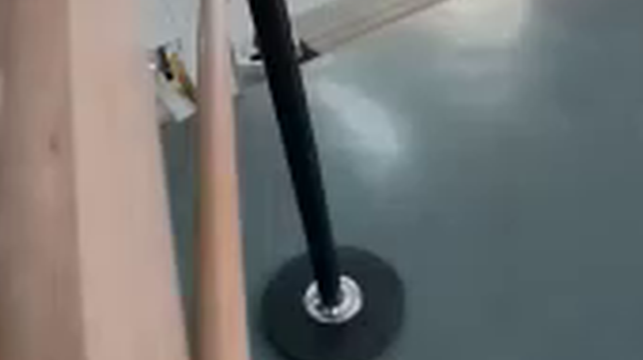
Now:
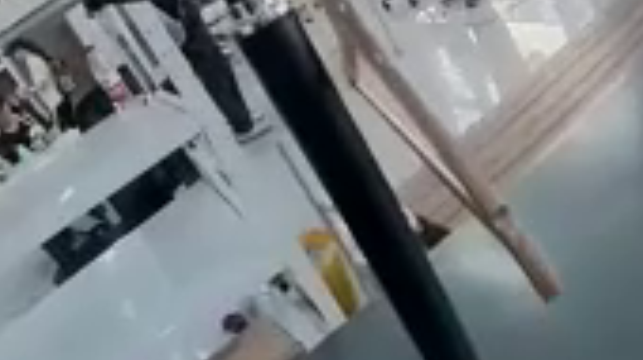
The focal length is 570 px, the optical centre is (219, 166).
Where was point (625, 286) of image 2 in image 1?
[450, 125]
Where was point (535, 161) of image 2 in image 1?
[413, 20]
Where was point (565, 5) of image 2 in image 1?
out of view
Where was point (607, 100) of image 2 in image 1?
out of view
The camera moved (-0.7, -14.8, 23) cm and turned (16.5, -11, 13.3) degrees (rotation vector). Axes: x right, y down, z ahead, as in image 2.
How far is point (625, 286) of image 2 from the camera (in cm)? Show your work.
Same point in image 1: (450, 125)
Lens distortion: too large to triangulate
Depth ~ 112.0 cm
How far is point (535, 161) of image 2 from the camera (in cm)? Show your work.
Same point in image 1: (413, 20)
Lens distortion: too large to triangulate
Depth ~ 174.1 cm
